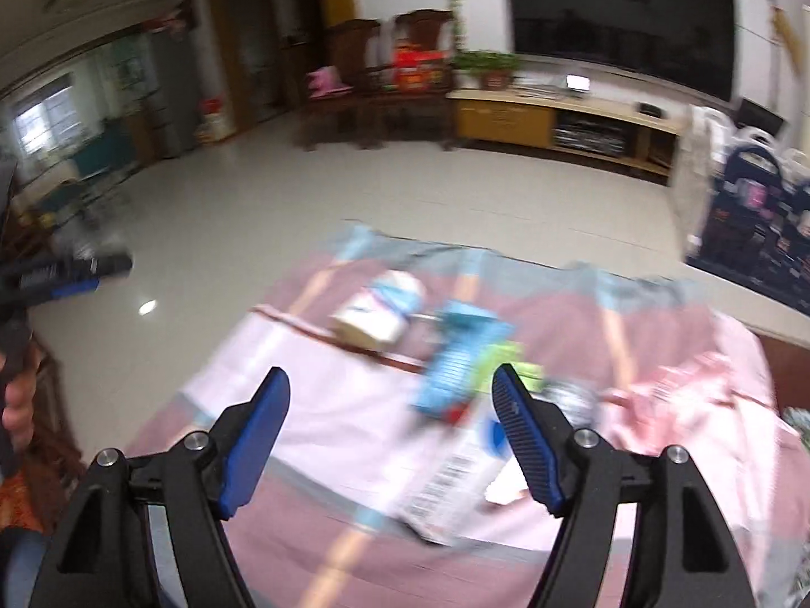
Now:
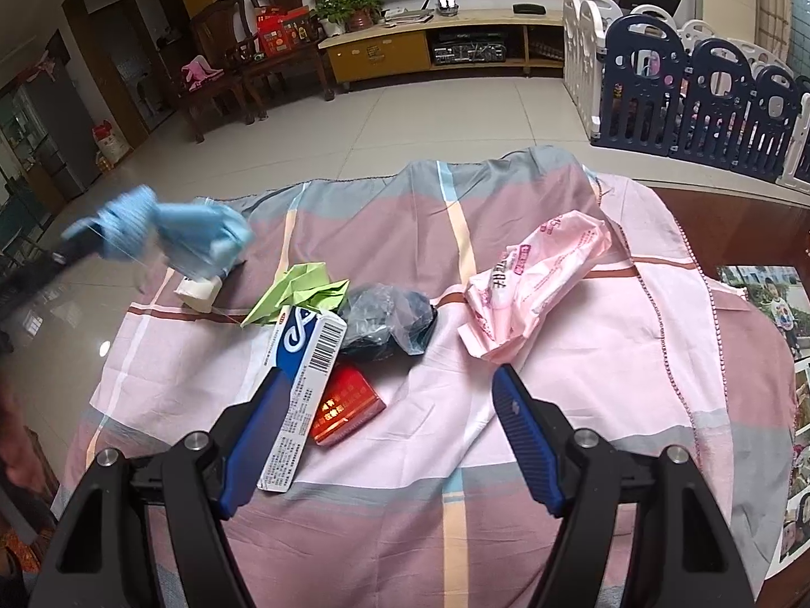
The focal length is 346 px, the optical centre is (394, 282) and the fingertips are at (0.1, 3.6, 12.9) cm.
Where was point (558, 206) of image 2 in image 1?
[698, 340]
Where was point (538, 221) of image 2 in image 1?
[681, 349]
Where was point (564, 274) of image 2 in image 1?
[701, 400]
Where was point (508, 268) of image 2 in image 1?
[667, 387]
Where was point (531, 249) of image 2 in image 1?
[688, 376]
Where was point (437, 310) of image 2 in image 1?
[595, 405]
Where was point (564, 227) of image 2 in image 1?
[714, 364]
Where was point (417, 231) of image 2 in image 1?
[585, 331]
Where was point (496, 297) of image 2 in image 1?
[657, 409]
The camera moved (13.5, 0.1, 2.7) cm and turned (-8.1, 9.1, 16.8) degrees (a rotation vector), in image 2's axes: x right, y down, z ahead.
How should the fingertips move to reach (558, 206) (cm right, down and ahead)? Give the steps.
In image 1: (698, 340)
Lens distortion: too large to triangulate
Depth: about 31.0 cm
Right of the camera: about 16.2 cm
Down from the camera: about -7.5 cm
From the fingertips = (right, down, depth) - fingertips = (16.2, -7.5, 31.0) - (0.1, 3.6, 12.9) = (16.1, -11.1, 18.1) cm
Between the fingers? no
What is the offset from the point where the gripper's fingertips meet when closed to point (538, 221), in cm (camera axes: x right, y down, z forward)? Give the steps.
In image 1: (681, 349)
Lens distortion: too large to triangulate
Depth: about 31.4 cm
Right of the camera: about 14.0 cm
Down from the camera: about -6.0 cm
From the fingertips = (right, down, depth) - fingertips = (14.0, -6.0, 31.4) - (0.1, 3.6, 12.9) = (13.9, -9.6, 18.5) cm
Between the fingers? no
